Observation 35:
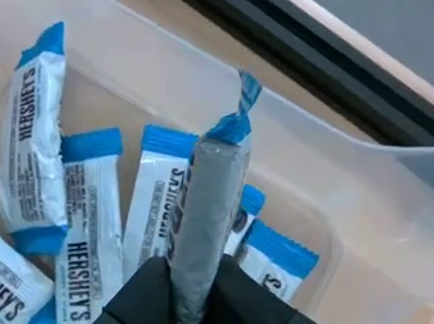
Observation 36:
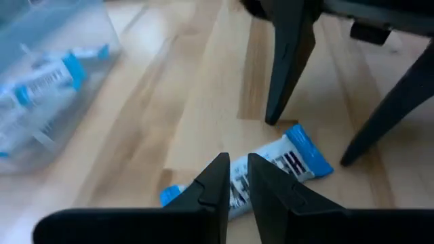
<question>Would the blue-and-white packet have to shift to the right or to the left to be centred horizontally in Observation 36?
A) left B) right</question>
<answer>A</answer>
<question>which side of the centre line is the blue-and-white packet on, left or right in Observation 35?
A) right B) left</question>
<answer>B</answer>
